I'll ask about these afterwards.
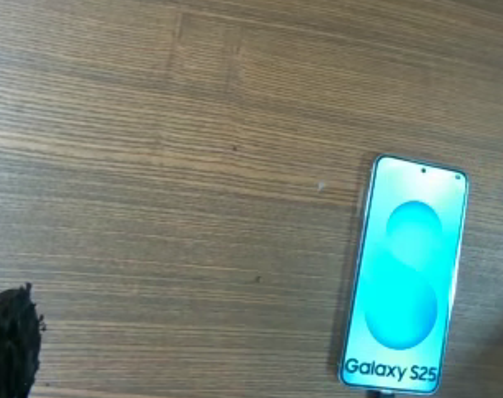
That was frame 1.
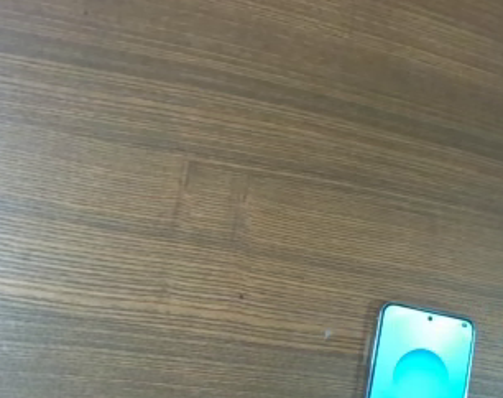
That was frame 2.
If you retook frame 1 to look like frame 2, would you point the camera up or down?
up

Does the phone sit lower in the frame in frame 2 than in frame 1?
yes

